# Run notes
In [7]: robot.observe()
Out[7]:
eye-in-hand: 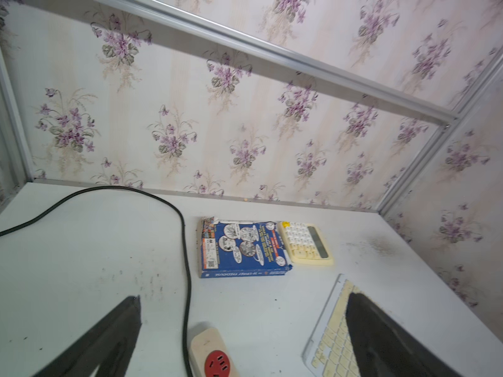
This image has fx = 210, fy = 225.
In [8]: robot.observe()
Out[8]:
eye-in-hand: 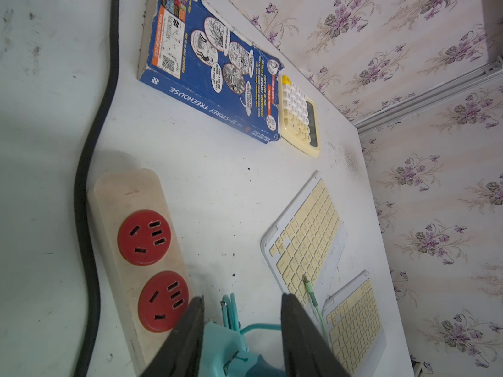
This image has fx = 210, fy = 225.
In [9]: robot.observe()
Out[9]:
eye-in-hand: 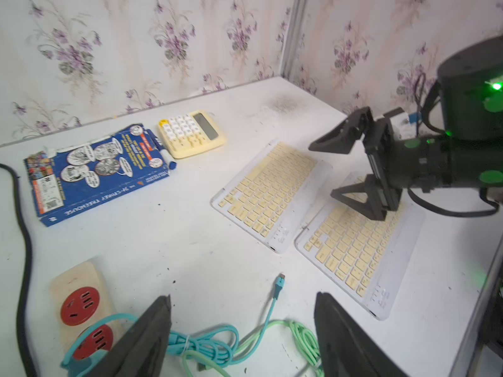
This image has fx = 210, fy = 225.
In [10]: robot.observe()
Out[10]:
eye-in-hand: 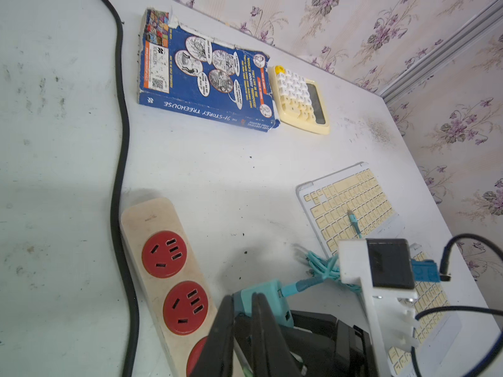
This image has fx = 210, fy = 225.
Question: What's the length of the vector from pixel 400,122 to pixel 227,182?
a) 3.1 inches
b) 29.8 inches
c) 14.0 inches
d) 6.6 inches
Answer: b

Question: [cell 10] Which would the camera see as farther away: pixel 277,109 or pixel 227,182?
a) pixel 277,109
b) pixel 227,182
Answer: a

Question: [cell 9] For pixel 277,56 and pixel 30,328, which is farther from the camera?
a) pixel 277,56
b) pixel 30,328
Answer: a

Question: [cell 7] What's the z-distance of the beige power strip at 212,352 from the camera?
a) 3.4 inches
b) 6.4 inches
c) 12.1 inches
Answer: c

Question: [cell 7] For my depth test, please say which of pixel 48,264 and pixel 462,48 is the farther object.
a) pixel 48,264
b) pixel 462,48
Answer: b

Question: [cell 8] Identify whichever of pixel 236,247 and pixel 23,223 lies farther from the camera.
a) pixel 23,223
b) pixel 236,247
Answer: b

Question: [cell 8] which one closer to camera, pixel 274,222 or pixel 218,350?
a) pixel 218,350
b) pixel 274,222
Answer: a

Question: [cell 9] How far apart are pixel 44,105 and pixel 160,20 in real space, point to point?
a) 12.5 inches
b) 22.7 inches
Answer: a

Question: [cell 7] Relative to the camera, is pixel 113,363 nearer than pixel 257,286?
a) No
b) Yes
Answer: b

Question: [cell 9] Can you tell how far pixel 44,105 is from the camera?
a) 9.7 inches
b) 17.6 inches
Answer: b

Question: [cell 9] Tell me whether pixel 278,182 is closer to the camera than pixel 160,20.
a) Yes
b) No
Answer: a

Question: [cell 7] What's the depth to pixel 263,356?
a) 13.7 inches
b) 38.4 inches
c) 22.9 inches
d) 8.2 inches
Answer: a

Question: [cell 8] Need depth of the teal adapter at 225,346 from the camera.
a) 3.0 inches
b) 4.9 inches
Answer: b

